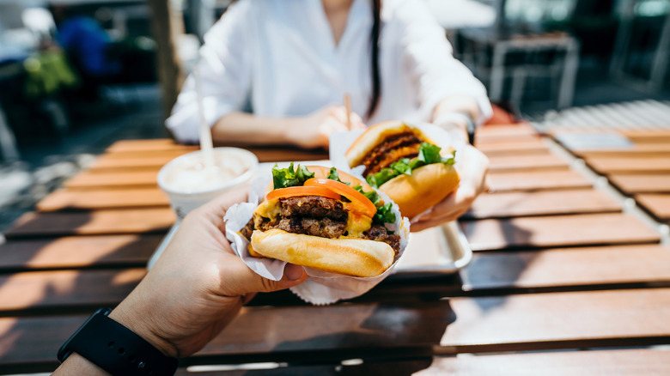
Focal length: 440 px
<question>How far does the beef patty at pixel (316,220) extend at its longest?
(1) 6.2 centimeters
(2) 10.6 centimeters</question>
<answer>(2) 10.6 centimeters</answer>
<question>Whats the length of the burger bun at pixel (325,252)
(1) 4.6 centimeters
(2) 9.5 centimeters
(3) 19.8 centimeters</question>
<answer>(2) 9.5 centimeters</answer>
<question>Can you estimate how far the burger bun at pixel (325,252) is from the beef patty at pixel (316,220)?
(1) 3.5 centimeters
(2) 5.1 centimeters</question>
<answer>(1) 3.5 centimeters</answer>
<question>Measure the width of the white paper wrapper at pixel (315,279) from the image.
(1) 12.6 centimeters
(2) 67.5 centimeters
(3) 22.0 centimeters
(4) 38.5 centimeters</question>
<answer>(1) 12.6 centimeters</answer>
